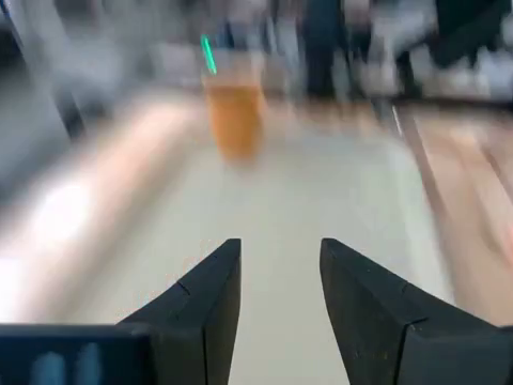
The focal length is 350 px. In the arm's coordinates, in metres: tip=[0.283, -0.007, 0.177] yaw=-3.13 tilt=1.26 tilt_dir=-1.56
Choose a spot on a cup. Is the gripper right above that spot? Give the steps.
Cup: at (232, 102)
Where the gripper would land: below the picture
Offset right in the picture ≈ -0.039 m
Offset up in the picture ≈ 0.376 m
Picture right, in the arm's axes = (cos(yaw), sin(yaw)) = (cos(-3.13), sin(-3.13)) = (-1.000, -0.012)
Picture up, in the arm's axes = (-sin(yaw), cos(yaw)) = (0.012, -1.000)
Move = offset right * picture right + offset up * picture up = -0.039 * (-1.000, -0.012) + 0.376 * (0.012, -1.000) = (0.044, -0.376) m
Target = tip + move = (0.283, -0.007) + (0.044, -0.376) = (0.327, -0.383) m
Length of the move = sqrt(0.044^2 + (-0.376)^2) = 0.379 m
Lined up (within 0.02 m)? 0.379 >= 0.02, so no
